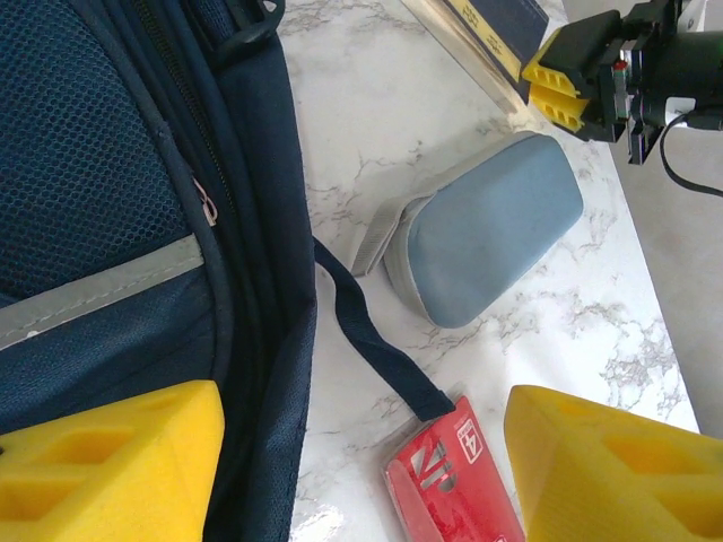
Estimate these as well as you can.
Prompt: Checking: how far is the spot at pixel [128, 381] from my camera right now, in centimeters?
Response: 12

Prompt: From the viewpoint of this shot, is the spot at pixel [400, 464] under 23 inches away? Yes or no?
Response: Yes

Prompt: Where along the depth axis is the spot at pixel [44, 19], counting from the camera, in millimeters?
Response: 120

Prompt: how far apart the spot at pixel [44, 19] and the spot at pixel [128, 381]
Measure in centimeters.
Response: 10

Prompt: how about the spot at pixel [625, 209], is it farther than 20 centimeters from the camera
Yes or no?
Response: Yes

